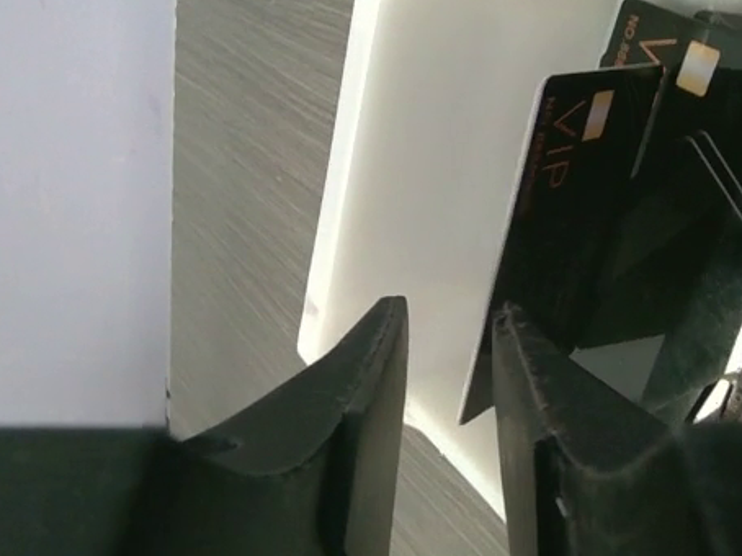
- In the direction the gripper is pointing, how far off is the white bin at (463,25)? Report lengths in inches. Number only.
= 2.3
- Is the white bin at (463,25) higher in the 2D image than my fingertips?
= yes
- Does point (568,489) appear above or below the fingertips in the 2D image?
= below
